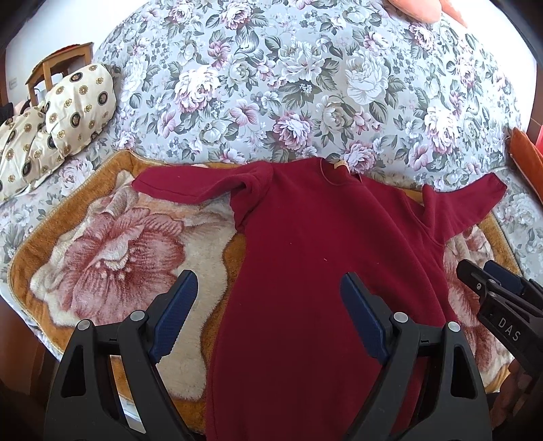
1. How long would a straight line from the point at x=380, y=247 to the point at x=101, y=147 be? Measure in millimetres. Leave out the unit.
671
2. If I'm looking through this camera, how far away is the point at x=196, y=142? Measure in millimetres. Leave out the unit.
445
3. I'd like to know which is nearer the camera: the point at x=101, y=147 or the point at x=110, y=291.
point at x=110, y=291
4. 220 millimeters: is the point at x=217, y=178 farther than that from the camera?
yes
5. Looking at this photo, what's the depth of the point at x=394, y=304? Measure in millimetres. Leave out the unit.
194
